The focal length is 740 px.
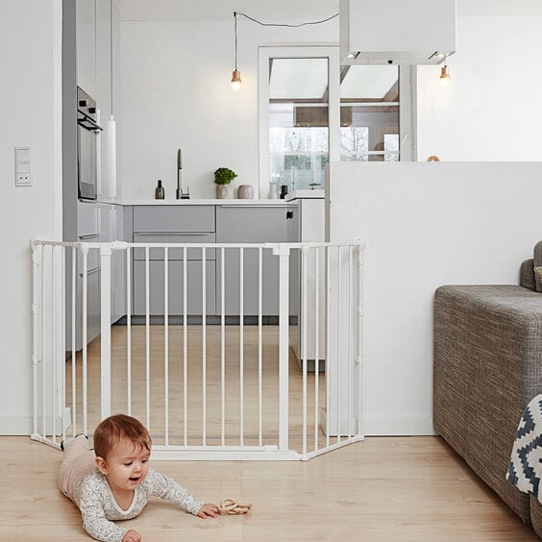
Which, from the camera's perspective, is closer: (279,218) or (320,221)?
(320,221)

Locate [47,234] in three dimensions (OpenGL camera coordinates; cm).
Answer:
(-88, 14, -291)

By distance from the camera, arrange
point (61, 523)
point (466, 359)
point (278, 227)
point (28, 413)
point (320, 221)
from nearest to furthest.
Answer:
1. point (61, 523)
2. point (466, 359)
3. point (28, 413)
4. point (320, 221)
5. point (278, 227)

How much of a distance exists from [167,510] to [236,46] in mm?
5047

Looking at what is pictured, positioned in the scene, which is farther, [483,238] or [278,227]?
[278,227]

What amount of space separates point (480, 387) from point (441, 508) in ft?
1.27

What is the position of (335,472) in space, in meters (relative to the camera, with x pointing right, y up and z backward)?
(0.22, -0.67, -2.48)

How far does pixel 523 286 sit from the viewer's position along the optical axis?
2.83 meters

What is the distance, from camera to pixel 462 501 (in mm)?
2216

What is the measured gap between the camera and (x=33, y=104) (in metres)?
2.90

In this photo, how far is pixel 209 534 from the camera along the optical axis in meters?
1.97

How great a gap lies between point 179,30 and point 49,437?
4.48 meters

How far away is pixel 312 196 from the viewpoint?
12.9 ft

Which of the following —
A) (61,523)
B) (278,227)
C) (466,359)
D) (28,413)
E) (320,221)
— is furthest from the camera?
(278,227)

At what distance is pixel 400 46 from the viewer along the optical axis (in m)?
3.27

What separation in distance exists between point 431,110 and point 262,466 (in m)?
4.73

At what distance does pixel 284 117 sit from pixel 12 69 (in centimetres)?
390

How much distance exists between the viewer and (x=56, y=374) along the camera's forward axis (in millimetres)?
2870

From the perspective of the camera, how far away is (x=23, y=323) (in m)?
2.91

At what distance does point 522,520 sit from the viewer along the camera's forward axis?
2039 millimetres

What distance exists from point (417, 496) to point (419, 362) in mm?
732

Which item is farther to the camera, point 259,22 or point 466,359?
point 259,22

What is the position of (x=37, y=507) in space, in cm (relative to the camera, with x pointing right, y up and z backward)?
(-68, -69, -215)
